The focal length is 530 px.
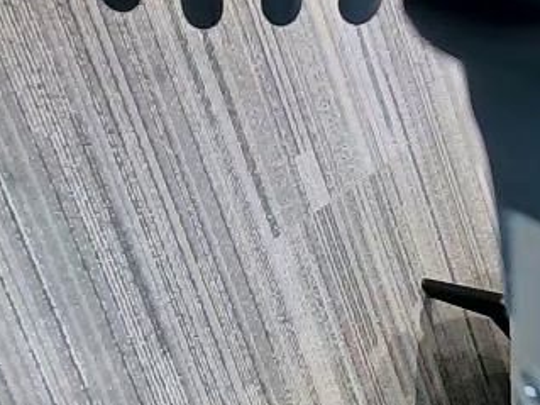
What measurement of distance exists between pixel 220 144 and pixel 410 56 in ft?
1.348

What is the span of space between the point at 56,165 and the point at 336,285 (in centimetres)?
34.5

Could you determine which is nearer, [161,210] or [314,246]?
[161,210]

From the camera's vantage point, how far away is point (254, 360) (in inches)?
19.60

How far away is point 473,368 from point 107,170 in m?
0.639

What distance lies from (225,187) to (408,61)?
1.365 ft

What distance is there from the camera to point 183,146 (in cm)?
46.3

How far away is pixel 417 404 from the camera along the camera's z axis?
69.3 centimetres

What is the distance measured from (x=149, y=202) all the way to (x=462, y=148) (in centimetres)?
60.1

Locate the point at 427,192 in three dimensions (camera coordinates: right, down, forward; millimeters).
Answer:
(224, -16, 770)

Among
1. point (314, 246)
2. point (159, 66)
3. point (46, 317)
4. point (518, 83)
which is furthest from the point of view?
point (314, 246)

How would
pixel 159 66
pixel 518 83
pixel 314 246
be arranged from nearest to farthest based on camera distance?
1. pixel 518 83
2. pixel 159 66
3. pixel 314 246

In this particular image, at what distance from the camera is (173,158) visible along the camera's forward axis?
45.4 cm

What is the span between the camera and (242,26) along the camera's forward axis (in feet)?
1.757

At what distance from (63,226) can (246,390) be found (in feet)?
0.750

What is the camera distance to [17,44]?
1.187 ft

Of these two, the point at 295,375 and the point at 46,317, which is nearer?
the point at 46,317

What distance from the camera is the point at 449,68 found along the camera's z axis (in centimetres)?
86.2

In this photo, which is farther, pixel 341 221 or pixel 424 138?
pixel 424 138

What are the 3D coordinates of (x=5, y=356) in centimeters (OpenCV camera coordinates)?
(-17.1, 9.9, 33.7)

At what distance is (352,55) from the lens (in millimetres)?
676

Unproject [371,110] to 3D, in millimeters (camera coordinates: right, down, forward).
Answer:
(132, -121, 694)

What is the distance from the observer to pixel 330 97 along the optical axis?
63.4 cm
